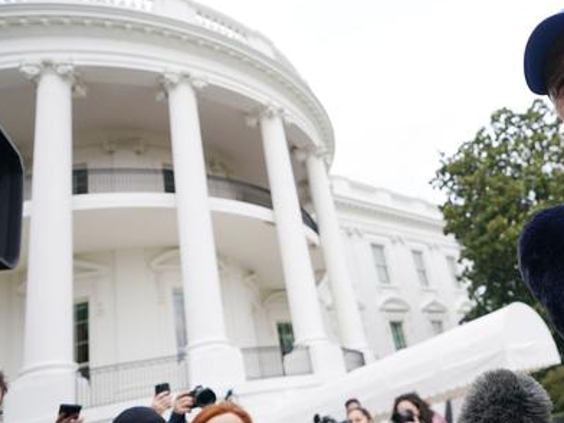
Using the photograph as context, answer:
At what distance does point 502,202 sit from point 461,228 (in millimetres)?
1977

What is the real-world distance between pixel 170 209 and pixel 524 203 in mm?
11433

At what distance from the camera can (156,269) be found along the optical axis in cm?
1516

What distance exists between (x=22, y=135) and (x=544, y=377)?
1882cm

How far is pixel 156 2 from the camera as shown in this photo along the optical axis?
1542 cm

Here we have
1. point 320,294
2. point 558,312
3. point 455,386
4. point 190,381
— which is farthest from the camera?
point 320,294

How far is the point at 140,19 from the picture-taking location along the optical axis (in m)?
14.1

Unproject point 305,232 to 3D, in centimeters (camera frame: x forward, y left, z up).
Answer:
(1608, -81, -69)

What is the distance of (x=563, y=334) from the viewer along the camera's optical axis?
88 cm

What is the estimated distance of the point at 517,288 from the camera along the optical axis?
16.5m

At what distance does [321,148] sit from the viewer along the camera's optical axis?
1795cm

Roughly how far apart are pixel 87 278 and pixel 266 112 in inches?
281

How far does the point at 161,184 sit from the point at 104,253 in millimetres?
2605

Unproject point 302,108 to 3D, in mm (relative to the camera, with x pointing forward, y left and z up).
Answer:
(17513, -781, 3608)

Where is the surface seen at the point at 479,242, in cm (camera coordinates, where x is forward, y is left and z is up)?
(1644, -693, -108)

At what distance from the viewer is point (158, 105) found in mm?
15792

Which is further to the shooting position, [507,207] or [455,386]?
[507,207]

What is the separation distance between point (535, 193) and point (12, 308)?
16616mm

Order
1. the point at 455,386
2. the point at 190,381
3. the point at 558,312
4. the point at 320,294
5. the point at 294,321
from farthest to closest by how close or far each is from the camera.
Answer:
1. the point at 320,294
2. the point at 294,321
3. the point at 190,381
4. the point at 455,386
5. the point at 558,312

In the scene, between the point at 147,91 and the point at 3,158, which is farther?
the point at 147,91

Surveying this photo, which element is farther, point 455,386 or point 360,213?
point 360,213

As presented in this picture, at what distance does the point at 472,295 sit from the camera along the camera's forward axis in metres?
18.0

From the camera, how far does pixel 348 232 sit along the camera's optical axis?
2723 cm
